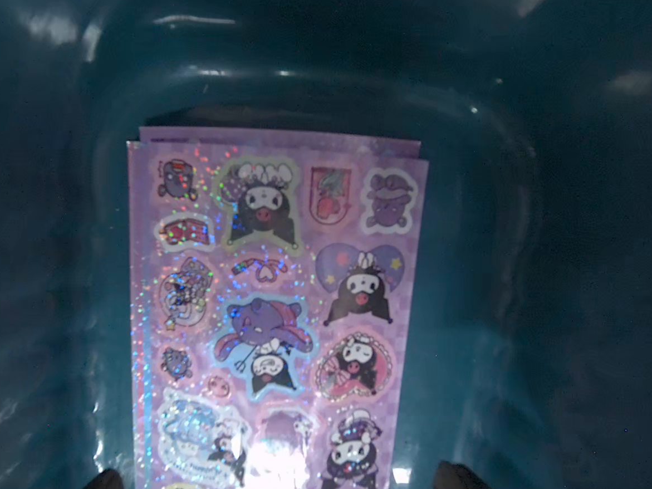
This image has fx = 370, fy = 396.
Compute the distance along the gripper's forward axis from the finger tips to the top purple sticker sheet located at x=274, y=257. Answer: about 42 mm
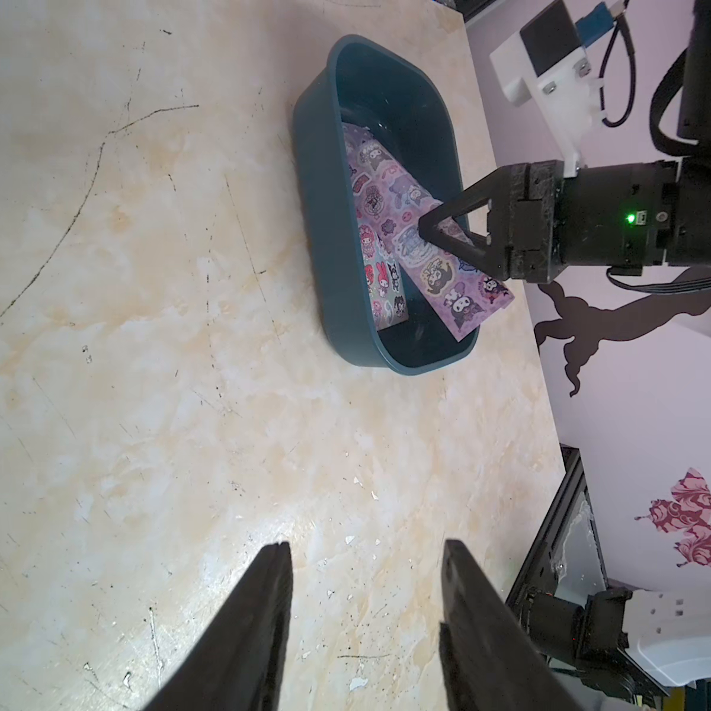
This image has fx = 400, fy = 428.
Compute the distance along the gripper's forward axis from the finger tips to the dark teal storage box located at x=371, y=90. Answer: about 350 mm
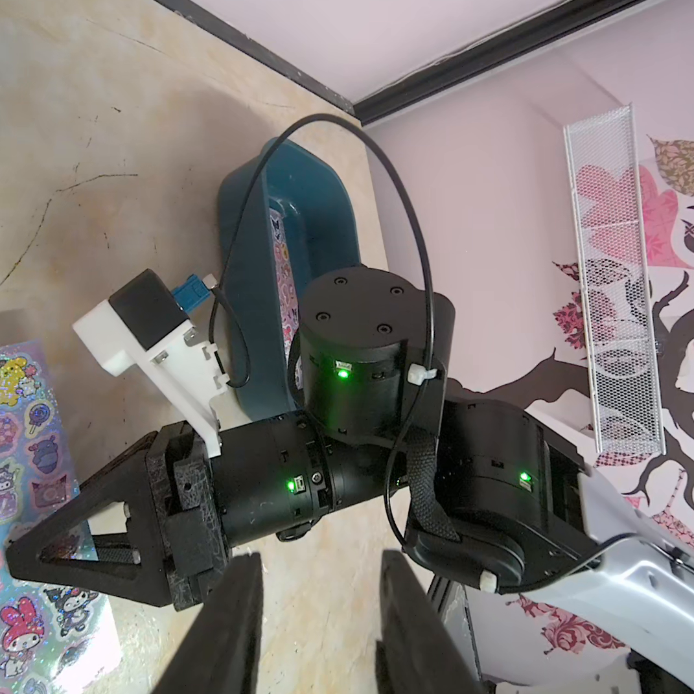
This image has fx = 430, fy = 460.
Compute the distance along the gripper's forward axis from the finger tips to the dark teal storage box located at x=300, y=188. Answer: about 404 mm
